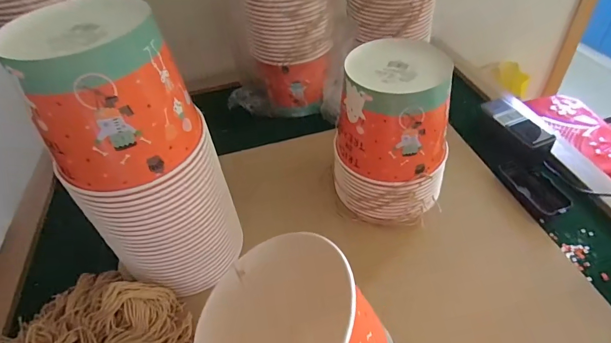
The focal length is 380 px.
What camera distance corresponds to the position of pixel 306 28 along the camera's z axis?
63.7cm

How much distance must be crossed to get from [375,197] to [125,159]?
33.0 cm

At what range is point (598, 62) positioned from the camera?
2021 millimetres

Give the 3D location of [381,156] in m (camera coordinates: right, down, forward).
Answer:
(0.097, -0.019, 0.486)

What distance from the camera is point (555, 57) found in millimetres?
1252

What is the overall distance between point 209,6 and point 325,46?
22.5 cm

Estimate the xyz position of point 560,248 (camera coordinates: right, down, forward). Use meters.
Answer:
(0.345, 0.105, 0.512)

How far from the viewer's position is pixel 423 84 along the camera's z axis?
44.4 centimetres

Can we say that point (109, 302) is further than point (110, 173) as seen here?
Yes

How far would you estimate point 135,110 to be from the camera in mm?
330

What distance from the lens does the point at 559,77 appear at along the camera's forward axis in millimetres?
1287

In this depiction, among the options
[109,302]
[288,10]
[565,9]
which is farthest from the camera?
[565,9]

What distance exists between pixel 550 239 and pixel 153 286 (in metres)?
0.527

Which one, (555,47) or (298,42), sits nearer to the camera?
(298,42)

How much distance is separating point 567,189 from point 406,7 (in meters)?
0.395

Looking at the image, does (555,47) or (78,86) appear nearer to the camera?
(78,86)

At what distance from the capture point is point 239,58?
2.432 feet

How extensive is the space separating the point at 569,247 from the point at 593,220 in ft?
0.213

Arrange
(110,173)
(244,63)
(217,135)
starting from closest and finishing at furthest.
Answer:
(110,173) < (244,63) < (217,135)

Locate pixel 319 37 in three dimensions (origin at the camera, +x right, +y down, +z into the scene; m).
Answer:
(0.024, -0.236, 0.668)

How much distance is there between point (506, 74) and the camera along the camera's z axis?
1.147 meters

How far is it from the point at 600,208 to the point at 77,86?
2.179 ft

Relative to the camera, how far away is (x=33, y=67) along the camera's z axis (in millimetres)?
298
